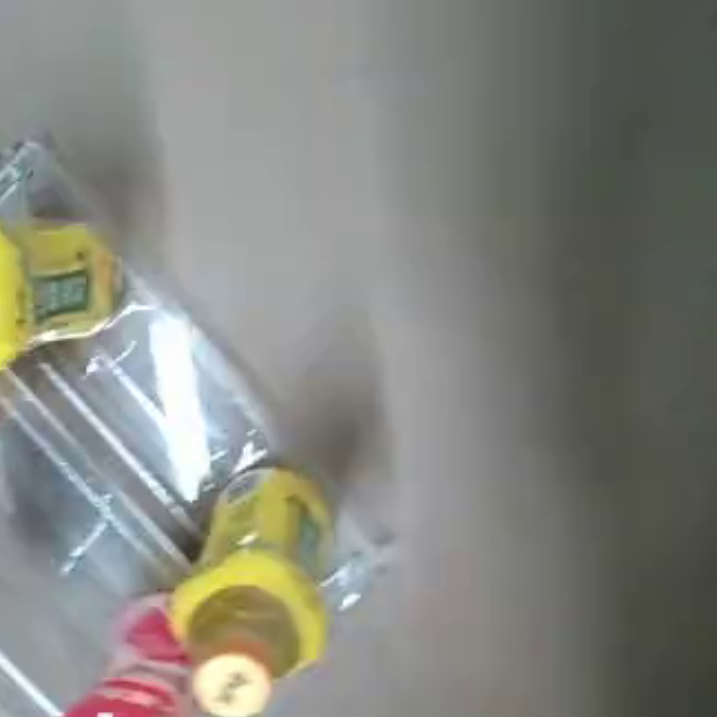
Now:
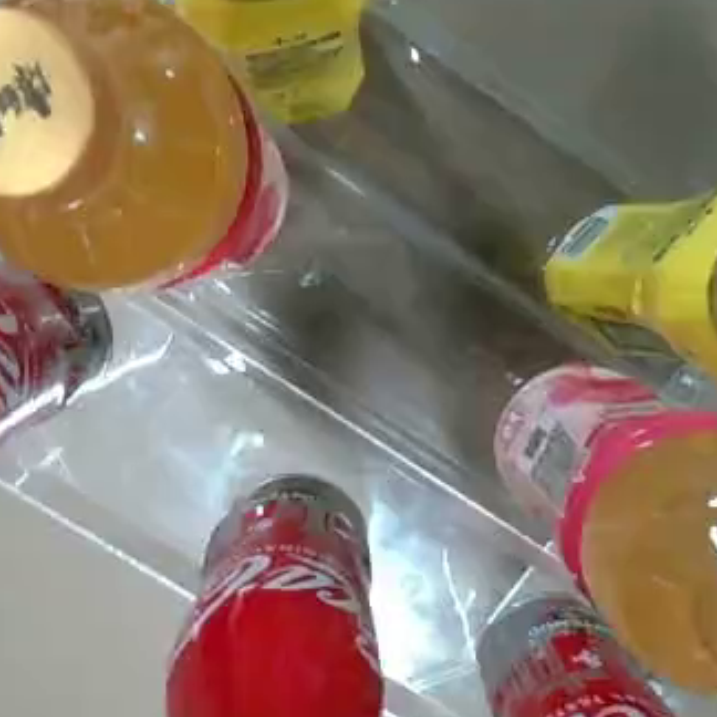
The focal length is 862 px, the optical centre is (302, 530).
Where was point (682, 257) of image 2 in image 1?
[189, 590]
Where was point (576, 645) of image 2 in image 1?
out of view
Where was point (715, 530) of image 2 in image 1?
out of view
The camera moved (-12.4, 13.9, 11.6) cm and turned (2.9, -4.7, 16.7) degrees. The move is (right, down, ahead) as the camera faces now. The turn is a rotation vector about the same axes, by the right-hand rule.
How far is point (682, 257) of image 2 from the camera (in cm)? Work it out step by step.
In image 1: (189, 590)
Lens distortion: small
Corrected for the turn = (189, 590) rotated by (-2.9, 4.7, -16.7) degrees = (287, 653)
Disparity in y = 653 - 257 = 396 px
Pixels from centre = 653 - 530 = 123 px
Depth = (focal length * move down - pixels from centre * move ahead) / disparity = (862 * 13.9 - 123 * 11.6) / 396 = (11981.8 - 1426.8) / 396 = 10555 / 396 = 26.7 cm
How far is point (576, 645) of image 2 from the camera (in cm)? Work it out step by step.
In image 1: out of view, so can't triangulate
Depth by eye: about 27.5 cm
